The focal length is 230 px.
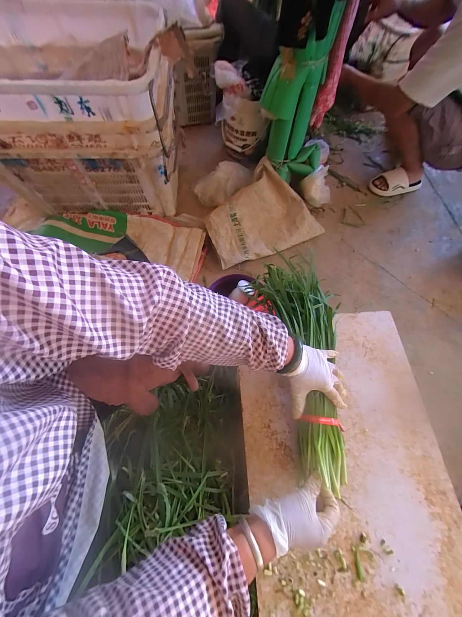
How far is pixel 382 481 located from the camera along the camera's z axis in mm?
459

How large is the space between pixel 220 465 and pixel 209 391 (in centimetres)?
17.9

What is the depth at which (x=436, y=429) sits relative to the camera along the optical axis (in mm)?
799

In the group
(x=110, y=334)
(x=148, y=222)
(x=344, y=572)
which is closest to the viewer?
(x=110, y=334)

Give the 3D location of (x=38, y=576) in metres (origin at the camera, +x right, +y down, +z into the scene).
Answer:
(-0.245, 0.341, 0.294)

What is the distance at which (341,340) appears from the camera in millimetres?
569

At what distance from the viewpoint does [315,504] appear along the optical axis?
0.360 metres

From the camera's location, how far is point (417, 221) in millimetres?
1175

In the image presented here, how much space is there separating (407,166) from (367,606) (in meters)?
1.684

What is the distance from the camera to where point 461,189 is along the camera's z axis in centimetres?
127.0

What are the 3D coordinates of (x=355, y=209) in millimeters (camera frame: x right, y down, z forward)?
(666, -533, 1238)

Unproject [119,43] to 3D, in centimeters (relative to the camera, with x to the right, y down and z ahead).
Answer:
(-31.0, -73.6, 64.1)

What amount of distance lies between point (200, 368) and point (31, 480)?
0.344 meters

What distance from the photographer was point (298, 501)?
1.164 ft

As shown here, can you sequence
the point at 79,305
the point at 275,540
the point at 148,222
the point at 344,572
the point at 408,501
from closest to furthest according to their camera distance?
1. the point at 79,305
2. the point at 275,540
3. the point at 344,572
4. the point at 408,501
5. the point at 148,222

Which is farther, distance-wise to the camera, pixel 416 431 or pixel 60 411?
pixel 416 431

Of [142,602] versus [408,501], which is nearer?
[142,602]

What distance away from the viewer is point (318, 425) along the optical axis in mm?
422

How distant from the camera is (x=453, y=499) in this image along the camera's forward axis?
1.468 feet

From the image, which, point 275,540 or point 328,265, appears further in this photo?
point 328,265

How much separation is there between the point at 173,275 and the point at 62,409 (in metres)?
0.189

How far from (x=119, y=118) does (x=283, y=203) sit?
711mm

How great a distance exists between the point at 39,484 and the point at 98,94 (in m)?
0.797
